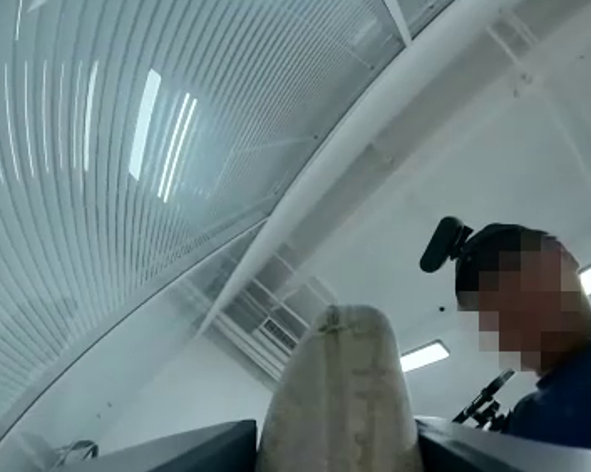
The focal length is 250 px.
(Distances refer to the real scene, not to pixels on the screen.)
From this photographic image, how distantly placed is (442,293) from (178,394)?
10.554 ft

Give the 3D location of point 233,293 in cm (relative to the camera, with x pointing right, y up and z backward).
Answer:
(-71.4, -64.1, -279.2)

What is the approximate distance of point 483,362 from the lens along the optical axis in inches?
90.36

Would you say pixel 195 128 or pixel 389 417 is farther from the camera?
pixel 195 128

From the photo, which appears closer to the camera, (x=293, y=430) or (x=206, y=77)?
(x=293, y=430)

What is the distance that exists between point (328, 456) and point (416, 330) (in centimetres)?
310.8

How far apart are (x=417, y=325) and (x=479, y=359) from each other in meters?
0.915

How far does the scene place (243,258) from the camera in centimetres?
184.5

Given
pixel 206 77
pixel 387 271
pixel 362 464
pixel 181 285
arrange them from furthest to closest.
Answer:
1. pixel 387 271
2. pixel 181 285
3. pixel 206 77
4. pixel 362 464

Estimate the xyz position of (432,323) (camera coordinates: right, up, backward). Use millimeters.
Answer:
(1578, -962, -2506)

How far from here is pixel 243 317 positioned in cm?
321.2

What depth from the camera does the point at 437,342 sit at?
1920 mm

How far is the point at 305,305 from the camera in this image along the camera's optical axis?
3271 millimetres

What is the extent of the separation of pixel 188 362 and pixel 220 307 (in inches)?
34.97

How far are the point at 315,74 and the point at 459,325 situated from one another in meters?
2.804

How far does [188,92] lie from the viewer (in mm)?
423

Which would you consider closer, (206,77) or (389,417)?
(389,417)

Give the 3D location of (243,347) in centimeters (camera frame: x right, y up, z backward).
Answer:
(-68.6, -139.3, -297.0)

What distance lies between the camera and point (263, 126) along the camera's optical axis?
747 mm

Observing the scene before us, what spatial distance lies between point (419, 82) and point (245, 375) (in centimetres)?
367.3

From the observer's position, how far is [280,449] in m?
0.068

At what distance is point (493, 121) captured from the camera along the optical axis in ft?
5.494

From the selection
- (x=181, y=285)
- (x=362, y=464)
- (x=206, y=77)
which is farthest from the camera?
(x=181, y=285)
